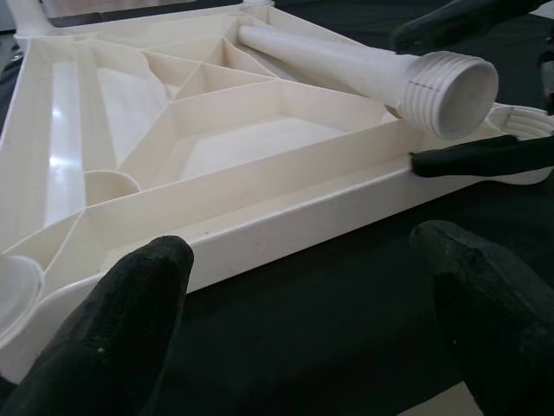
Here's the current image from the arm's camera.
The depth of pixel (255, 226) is 16.4 cm.
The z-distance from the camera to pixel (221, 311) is 17.1 cm.
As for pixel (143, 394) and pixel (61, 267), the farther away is pixel (61, 267).
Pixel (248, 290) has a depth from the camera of 17.6 cm.
